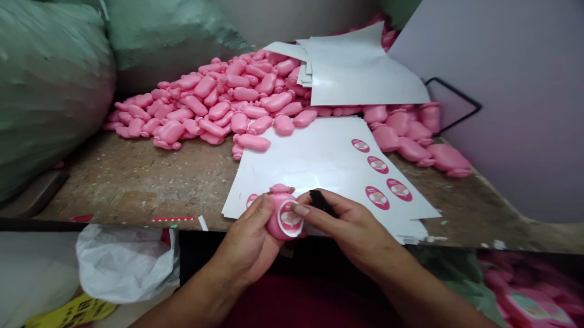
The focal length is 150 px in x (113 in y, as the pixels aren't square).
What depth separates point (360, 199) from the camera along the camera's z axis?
0.291 meters

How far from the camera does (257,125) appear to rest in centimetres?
35.6

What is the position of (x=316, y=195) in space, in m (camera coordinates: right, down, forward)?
(0.023, 0.044, 0.178)

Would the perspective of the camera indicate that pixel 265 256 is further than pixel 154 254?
No

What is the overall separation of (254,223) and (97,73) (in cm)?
60.5

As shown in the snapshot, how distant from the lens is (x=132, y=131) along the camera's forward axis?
0.324 m

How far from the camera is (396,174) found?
329mm

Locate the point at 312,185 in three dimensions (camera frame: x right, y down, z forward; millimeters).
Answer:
(31, 51, 298)

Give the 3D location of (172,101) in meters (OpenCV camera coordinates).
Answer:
(-0.373, -0.269, 0.398)

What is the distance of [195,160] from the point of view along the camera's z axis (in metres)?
0.325

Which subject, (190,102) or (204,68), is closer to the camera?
(190,102)

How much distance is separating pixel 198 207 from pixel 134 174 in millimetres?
217

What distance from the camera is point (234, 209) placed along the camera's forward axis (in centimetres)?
24.8

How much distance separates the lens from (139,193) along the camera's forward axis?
256mm

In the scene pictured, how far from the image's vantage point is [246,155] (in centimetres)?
32.0

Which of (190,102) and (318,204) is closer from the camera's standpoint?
(318,204)

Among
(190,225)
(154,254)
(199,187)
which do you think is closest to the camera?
(190,225)

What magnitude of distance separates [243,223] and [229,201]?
0.342 feet

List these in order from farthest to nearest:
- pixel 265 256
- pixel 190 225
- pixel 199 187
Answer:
pixel 199 187 > pixel 190 225 > pixel 265 256

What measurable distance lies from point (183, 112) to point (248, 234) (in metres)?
0.425

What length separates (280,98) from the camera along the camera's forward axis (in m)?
0.397

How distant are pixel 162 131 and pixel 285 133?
0.297 meters

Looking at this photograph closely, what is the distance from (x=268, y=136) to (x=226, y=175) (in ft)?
0.518
